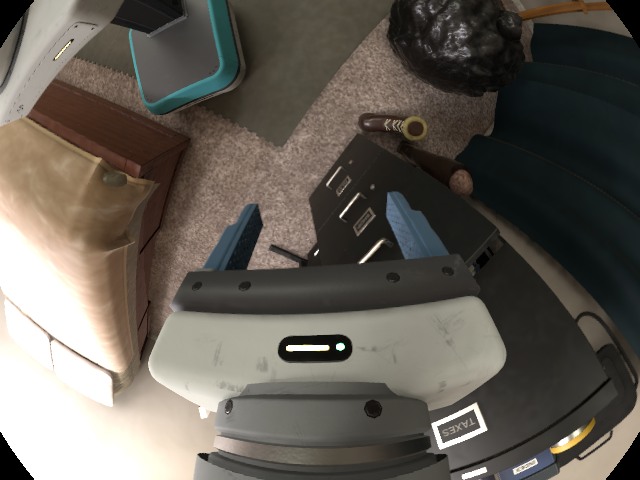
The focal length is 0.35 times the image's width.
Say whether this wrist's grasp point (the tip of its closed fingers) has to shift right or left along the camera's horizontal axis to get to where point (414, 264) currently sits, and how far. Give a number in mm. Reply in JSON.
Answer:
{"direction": "right", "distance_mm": 31}

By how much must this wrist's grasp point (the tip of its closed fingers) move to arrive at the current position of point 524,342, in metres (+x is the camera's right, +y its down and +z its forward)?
(0.279, 0.164, 0.032)

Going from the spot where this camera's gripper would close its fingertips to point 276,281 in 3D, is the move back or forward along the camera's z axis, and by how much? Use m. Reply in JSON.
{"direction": "back", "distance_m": 0.088}

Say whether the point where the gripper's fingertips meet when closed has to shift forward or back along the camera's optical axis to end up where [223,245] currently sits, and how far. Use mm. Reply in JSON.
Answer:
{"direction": "back", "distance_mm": 45}

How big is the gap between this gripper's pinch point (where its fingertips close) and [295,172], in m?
1.04

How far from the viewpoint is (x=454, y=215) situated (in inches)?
13.96

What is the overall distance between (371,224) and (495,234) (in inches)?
12.76

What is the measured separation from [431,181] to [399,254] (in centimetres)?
17.6

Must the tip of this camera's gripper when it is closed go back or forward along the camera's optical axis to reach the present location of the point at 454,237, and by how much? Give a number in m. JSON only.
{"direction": "forward", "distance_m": 0.177}

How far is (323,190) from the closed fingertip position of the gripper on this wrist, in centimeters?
94.8

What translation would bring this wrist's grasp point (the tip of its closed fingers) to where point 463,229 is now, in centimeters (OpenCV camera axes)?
(24.1, 0.5, 16.5)

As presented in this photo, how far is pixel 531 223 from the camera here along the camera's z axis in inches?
24.69

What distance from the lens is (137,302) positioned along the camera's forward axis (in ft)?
3.76

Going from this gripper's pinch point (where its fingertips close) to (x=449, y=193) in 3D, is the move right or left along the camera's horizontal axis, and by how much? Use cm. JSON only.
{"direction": "right", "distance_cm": 25.0}

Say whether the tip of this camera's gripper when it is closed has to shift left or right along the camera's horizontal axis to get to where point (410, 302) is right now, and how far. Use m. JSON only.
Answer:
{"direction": "right", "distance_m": 0.025}

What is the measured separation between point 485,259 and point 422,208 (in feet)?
1.84

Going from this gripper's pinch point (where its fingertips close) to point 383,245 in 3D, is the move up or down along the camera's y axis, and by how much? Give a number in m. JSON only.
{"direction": "down", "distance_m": 0.035}

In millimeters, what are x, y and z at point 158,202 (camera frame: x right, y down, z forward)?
(-839, -195, 948)

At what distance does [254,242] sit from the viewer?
14.7 cm

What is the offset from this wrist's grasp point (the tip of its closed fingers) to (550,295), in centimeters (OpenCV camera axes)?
(31.6, 10.0, 2.3)
